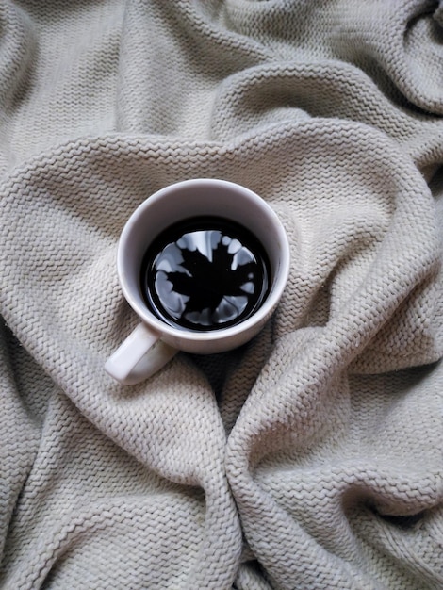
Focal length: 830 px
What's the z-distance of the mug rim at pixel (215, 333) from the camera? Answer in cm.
39.2
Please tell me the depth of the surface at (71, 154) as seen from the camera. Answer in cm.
43.4
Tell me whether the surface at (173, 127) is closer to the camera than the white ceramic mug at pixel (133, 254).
No.
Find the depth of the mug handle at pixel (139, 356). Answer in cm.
39.0
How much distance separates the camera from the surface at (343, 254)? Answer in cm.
44.4
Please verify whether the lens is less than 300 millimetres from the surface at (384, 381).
No.
